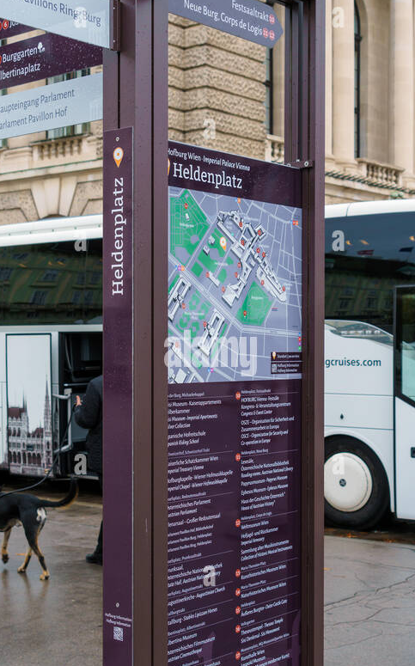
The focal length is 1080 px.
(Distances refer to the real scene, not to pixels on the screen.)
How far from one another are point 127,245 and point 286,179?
94 cm

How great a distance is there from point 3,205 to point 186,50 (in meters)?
6.68

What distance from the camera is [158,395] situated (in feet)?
10.2

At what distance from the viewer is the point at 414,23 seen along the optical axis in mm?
30293

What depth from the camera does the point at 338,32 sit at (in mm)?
27394

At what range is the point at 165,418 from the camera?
10.3 feet

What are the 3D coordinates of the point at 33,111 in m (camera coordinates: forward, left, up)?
(3.38, 0.54, 0.68)

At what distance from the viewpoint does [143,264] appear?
3069mm

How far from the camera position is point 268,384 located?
3.70 meters

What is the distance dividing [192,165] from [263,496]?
1.14 m

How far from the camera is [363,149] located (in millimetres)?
29581

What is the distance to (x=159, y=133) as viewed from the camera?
314cm

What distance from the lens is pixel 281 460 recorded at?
3.76m

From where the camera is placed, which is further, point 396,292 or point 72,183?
point 72,183

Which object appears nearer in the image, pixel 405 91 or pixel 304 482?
pixel 304 482

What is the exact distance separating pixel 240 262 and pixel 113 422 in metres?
0.78

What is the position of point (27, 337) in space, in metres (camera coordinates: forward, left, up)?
(15.78, 2.63, -0.07)

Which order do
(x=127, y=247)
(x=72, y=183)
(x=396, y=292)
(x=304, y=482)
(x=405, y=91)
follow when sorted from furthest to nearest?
(x=405, y=91), (x=72, y=183), (x=396, y=292), (x=304, y=482), (x=127, y=247)

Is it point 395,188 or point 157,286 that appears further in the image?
point 395,188

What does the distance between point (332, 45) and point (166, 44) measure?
25443 mm

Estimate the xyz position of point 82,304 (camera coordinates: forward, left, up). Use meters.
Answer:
(15.16, 1.76, 0.39)

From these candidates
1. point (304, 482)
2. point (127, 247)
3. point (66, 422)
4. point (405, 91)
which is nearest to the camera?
point (127, 247)

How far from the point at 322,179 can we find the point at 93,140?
2047cm
